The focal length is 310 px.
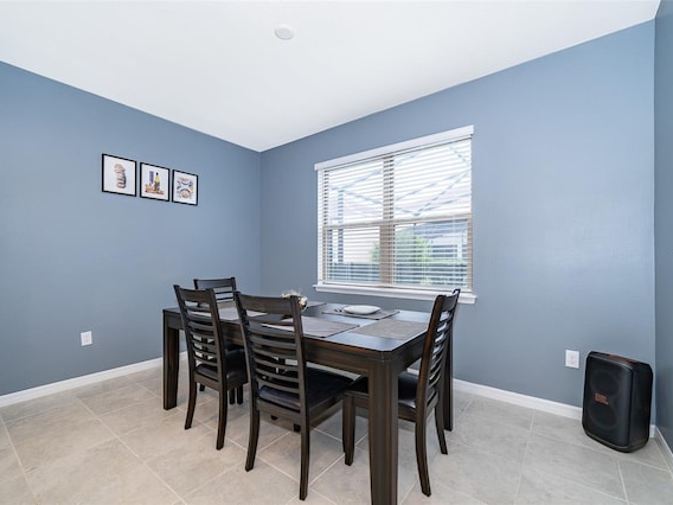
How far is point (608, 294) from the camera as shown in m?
2.03

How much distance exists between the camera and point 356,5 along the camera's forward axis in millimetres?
1838

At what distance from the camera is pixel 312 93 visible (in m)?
2.81

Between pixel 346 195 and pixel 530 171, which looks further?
pixel 346 195

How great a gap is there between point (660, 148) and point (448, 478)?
2210 mm

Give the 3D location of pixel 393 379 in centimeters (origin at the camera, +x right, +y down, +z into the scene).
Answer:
(24, 53, 130)

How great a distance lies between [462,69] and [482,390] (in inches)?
100

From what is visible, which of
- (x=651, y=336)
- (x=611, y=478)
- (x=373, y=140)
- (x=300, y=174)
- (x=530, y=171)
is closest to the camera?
(x=611, y=478)

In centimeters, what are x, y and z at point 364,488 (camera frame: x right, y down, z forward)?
(13, 114, 150)

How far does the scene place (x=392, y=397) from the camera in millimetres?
1292

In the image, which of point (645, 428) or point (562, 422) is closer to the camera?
point (645, 428)

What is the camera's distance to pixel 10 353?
2.39 m

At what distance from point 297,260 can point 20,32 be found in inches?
113

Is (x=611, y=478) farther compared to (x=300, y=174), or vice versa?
(x=300, y=174)

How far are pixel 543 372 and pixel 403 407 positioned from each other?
4.62 ft

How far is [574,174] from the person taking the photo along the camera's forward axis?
7.07 ft

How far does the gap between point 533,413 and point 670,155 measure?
70.8 inches

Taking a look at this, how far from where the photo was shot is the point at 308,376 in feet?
5.74

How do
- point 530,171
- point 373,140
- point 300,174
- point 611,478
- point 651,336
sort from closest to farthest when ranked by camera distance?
point 611,478
point 651,336
point 530,171
point 373,140
point 300,174

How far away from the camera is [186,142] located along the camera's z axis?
3.51 meters

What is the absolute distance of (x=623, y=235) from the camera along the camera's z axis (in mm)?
1985

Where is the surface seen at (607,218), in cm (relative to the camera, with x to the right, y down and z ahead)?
(177, -22, 204)

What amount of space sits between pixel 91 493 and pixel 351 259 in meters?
2.62
